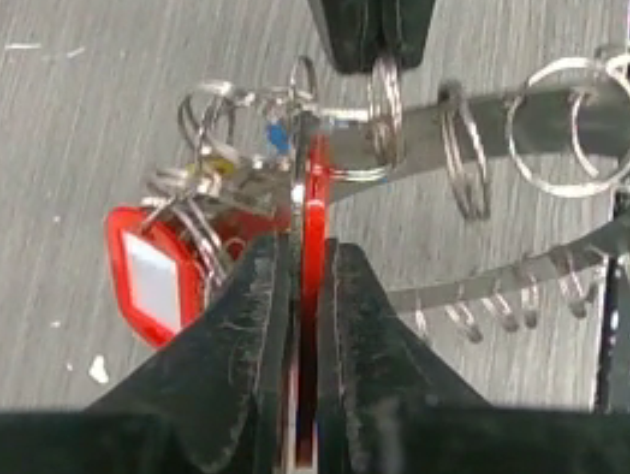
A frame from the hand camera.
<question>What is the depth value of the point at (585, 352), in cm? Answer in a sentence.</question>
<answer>In this image, the depth of the point at (585, 352) is roughly 36 cm.</answer>
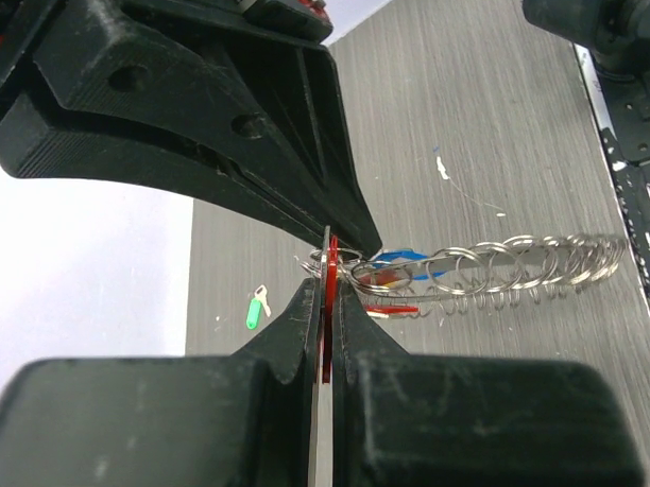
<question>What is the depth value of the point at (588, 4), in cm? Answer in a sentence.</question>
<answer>In this image, the depth of the point at (588, 4) is roughly 26 cm.</answer>
